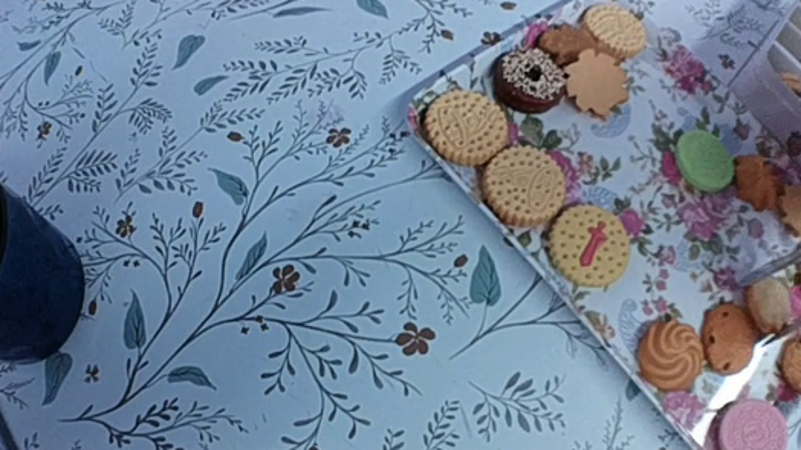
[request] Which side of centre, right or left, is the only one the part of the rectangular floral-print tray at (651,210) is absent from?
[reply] Left
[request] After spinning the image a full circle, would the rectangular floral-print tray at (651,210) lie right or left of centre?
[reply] Right
